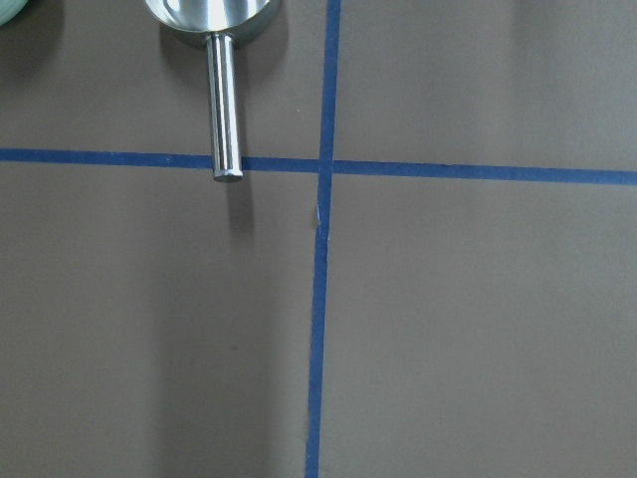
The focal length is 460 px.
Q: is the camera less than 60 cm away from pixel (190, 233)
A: Yes
